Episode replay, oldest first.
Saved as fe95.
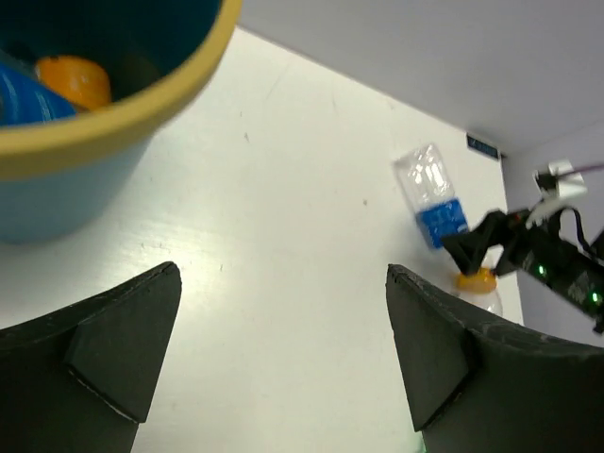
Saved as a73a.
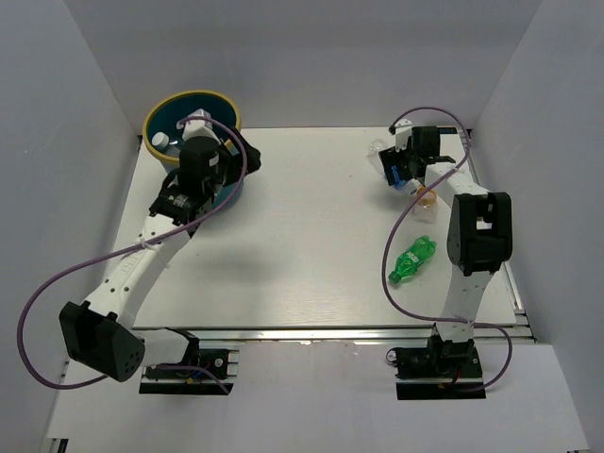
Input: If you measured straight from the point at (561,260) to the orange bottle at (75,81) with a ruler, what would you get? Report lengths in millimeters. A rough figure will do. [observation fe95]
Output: I'd say 533mm.
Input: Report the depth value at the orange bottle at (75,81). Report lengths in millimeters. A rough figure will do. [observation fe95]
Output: About 323mm from the camera.
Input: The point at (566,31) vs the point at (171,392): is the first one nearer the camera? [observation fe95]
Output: nope
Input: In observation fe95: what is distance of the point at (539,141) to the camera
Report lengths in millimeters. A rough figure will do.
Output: It's about 791mm away.
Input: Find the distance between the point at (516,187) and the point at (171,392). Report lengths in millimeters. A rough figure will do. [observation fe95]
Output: I get 817mm.
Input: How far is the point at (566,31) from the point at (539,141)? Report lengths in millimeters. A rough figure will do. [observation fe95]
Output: roughly 324mm
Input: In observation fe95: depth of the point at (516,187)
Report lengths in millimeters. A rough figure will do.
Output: 830mm, roughly.
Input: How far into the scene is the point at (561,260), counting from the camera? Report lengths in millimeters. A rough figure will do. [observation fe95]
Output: 418mm or so.
